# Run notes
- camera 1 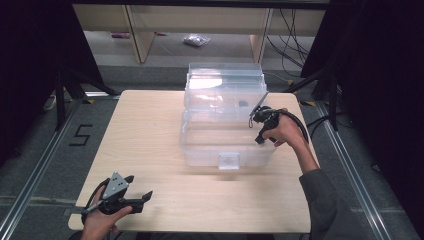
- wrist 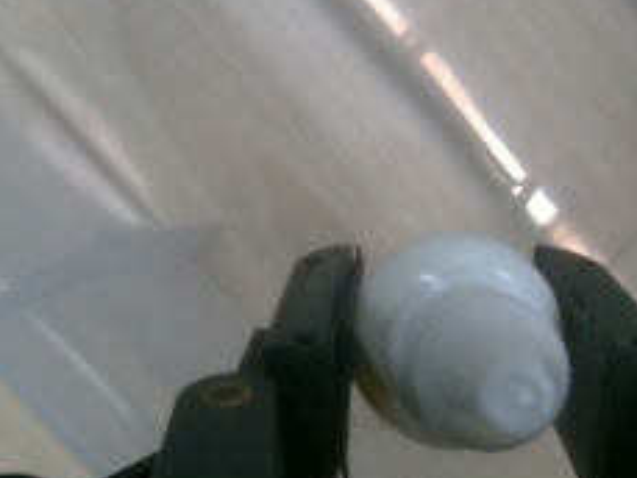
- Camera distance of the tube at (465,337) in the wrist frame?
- About 7.5 cm
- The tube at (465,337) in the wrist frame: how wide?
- About 2.9 cm
